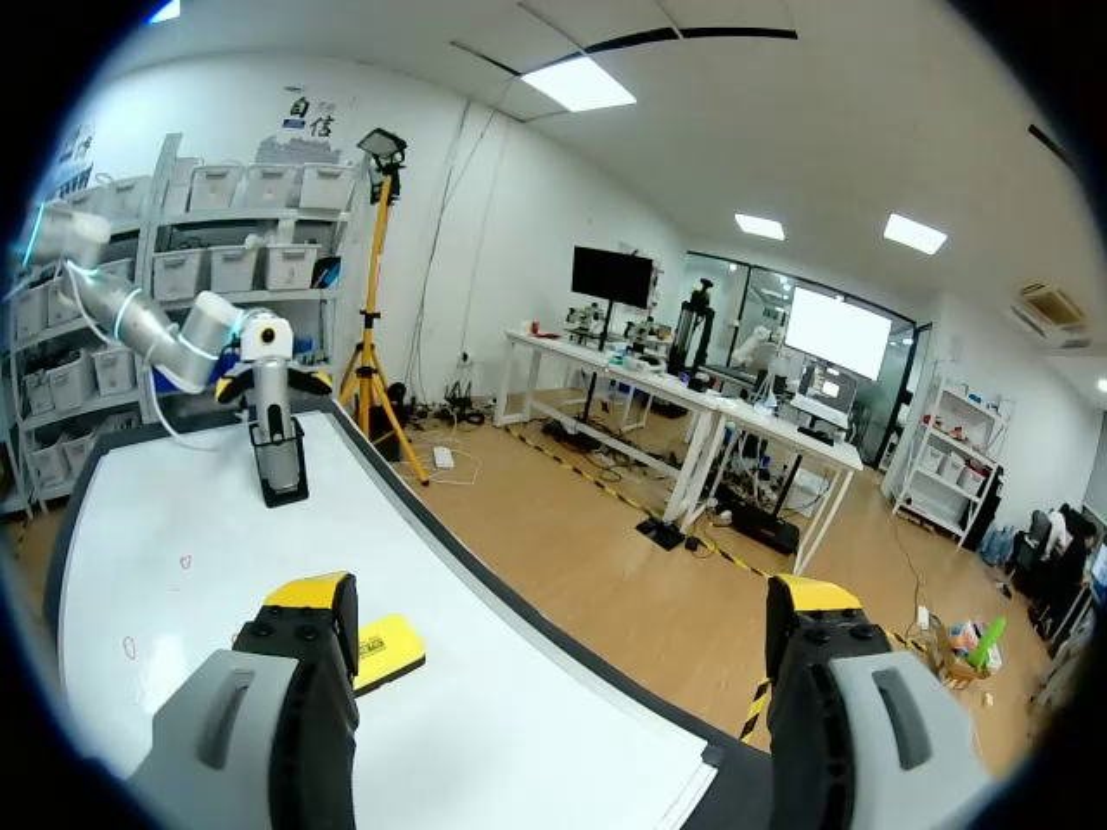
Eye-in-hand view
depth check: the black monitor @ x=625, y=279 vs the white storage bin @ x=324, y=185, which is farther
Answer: black monitor
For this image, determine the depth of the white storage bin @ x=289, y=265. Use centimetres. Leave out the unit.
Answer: 133.6
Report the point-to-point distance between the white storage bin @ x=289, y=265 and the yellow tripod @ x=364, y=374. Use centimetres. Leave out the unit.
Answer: 73.7
